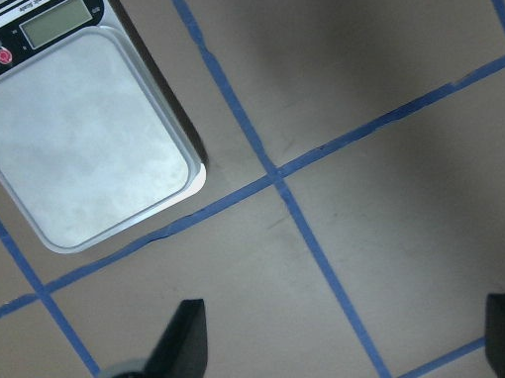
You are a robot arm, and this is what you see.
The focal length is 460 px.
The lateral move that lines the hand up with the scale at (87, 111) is 18.3 centimeters to the left.
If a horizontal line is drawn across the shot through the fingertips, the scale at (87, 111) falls above it.
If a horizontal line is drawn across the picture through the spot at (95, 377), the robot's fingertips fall above it.
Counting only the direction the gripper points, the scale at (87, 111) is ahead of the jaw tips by 20.1 centimeters.
